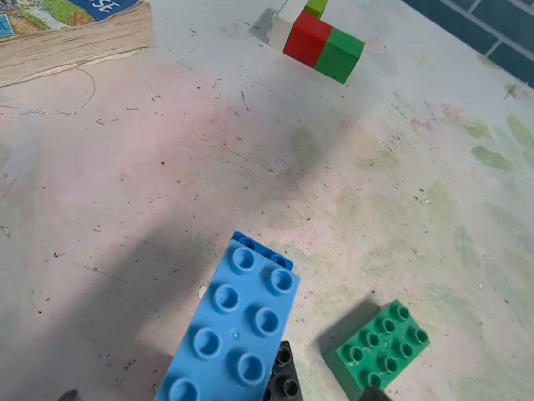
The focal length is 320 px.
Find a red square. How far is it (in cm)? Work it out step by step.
Position in the image: (309, 36)
Opposite edges: (291, 31), (324, 47)
Size in pixels = sqrt((324 - 291)**2 + (47 - 31)**2) = 37 px
Actual size ~ 3.9 cm
Distance = focal length * actual size / size in pixels = 320 * 3.9 / 37 = 33.7 cm
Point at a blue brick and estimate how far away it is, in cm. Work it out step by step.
Position in the image: (207, 400)
Opposite edges: (188, 328), (272, 367)
Size in pixels = sqrt((272 - 188)**2 + (367 - 328)**2) = 93 px
Actual size ~ 3.0 cm
Distance = focal length * actual size / size in pixels = 320 * 3.0 / 93 = 10.3 cm
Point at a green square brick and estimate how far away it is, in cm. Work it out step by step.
Position in the image: (376, 354)
Opposite edges: (339, 383), (415, 322)
Size in pixels = sqrt((415 - 339)**2 + (383 - 322)**2) = 97 px
Actual size ~ 6.6 cm
Distance = focal length * actual size / size in pixels = 320 * 6.6 / 97 = 21.8 cm
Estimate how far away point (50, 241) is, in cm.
21.0
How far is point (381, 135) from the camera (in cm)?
33.0
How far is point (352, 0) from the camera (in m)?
0.466
